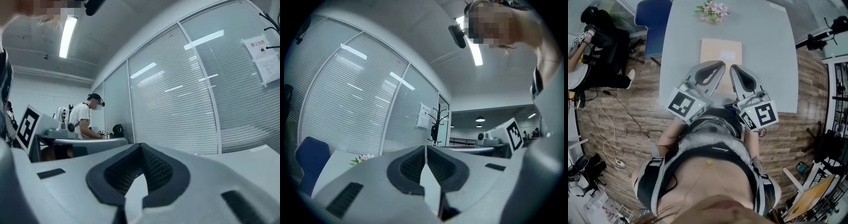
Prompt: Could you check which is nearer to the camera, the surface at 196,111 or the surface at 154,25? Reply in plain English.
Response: That's the surface at 196,111.

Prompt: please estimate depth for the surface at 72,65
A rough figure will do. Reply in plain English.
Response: 2.5 m or so.

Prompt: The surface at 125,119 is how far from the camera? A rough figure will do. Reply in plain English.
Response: Somewhere near 1.5 m.

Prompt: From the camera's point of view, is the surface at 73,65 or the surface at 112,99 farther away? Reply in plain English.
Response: I'd go with the surface at 73,65.

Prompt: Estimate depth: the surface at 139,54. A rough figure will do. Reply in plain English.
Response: Depth: 1.3 m.

